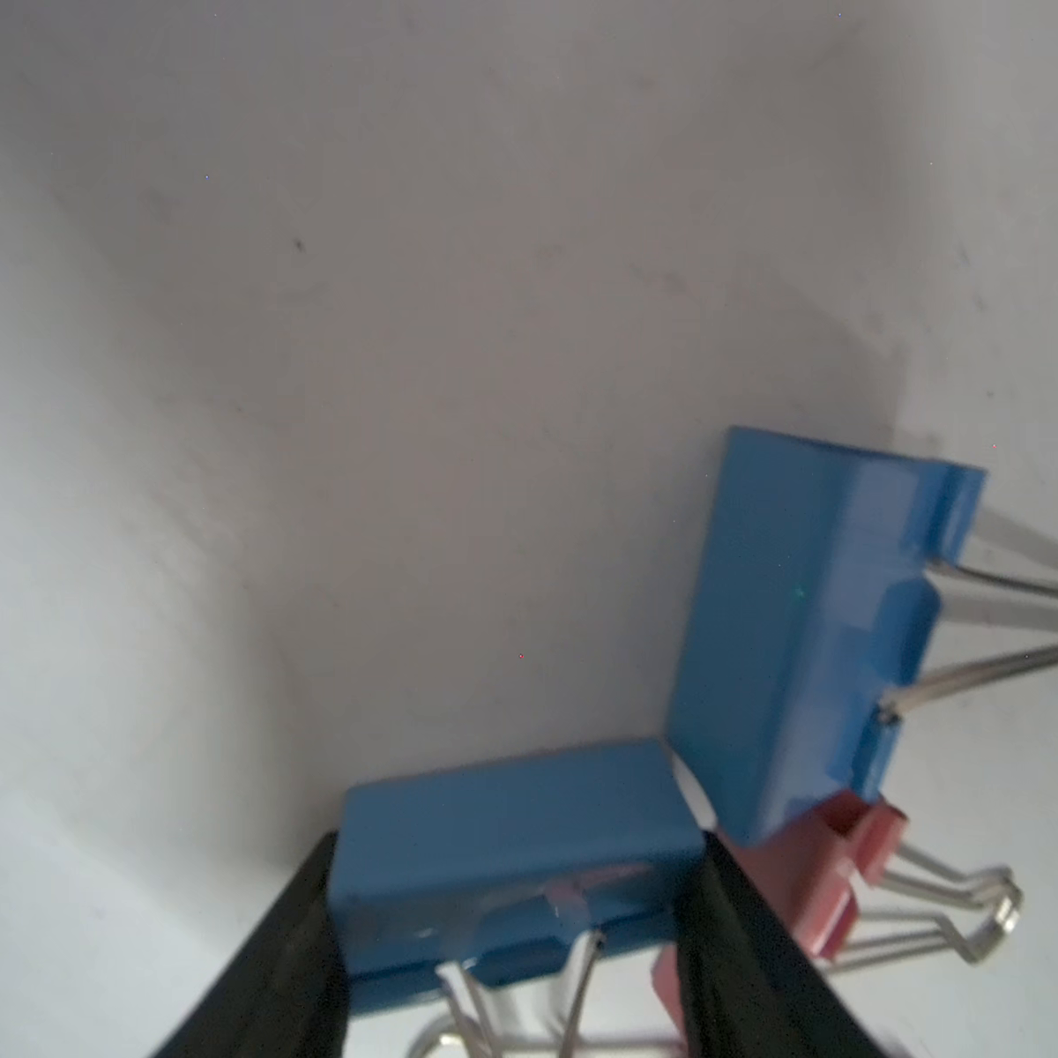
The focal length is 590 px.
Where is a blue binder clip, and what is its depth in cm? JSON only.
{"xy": [492, 861], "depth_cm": 8.0}
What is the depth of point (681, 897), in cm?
8.8
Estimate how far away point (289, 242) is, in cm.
7.3
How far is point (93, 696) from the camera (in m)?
0.083
